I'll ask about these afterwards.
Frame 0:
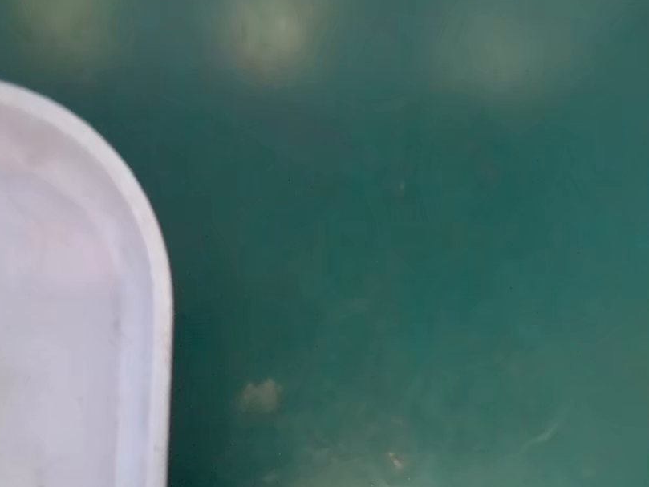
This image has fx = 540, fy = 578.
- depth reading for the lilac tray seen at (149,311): 88 millimetres
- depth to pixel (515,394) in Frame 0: 111 millimetres
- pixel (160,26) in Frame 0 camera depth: 103 millimetres
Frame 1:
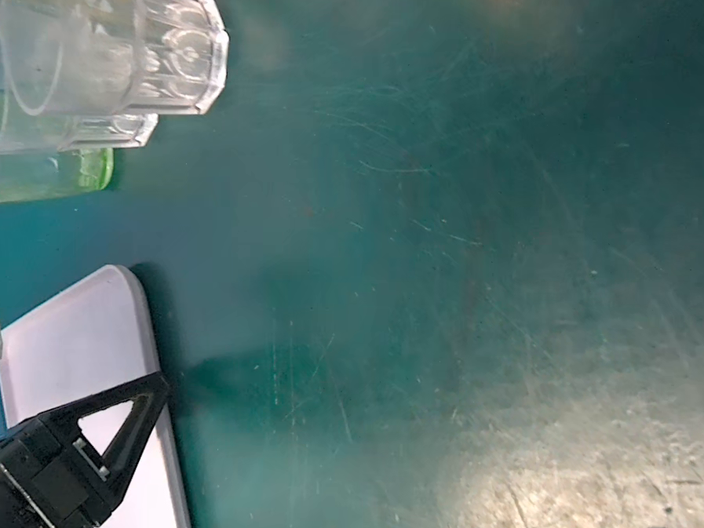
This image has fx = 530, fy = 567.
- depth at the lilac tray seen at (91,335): 464 millimetres
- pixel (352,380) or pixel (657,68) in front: pixel (657,68)
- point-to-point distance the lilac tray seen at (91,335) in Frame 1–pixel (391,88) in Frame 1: 355 millimetres
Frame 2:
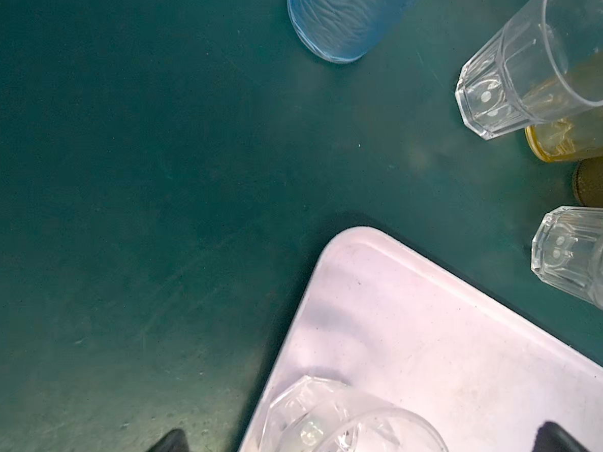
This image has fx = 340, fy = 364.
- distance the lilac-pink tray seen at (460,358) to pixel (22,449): 264 millimetres
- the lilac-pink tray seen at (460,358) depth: 248 millimetres
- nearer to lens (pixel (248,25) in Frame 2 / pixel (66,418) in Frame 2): pixel (66,418) in Frame 2
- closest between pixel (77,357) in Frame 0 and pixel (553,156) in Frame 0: pixel (77,357) in Frame 0
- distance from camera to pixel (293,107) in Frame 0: 108 millimetres
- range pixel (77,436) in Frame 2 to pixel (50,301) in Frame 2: 64 millimetres
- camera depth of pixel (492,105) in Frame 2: 243 millimetres
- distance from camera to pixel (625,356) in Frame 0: 118 millimetres
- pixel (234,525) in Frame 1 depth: 354 millimetres
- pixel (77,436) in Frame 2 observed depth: 186 millimetres
